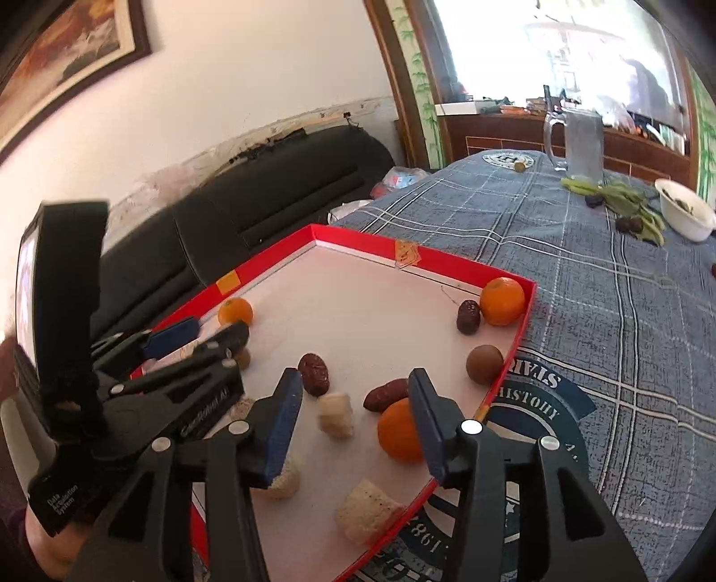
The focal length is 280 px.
the pale chunk measured width (inches) ... 0.7
the pale chunk depth (inches) ... 5.2
